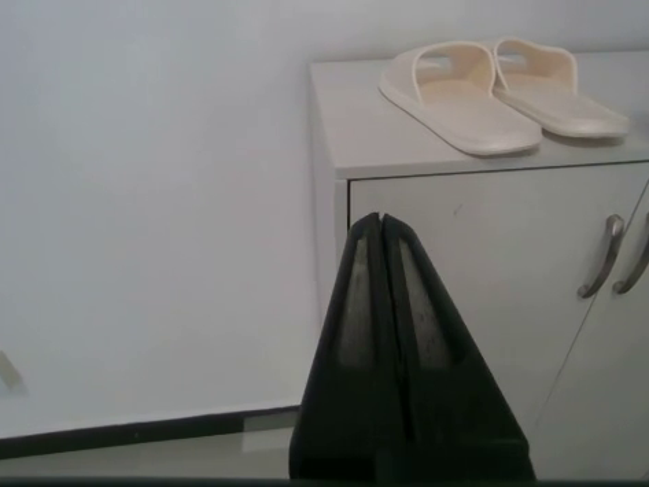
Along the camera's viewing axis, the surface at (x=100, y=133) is 50.9 cm out.
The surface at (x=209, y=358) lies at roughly 72.1 cm from the camera.
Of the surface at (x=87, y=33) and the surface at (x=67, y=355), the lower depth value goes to the surface at (x=87, y=33).
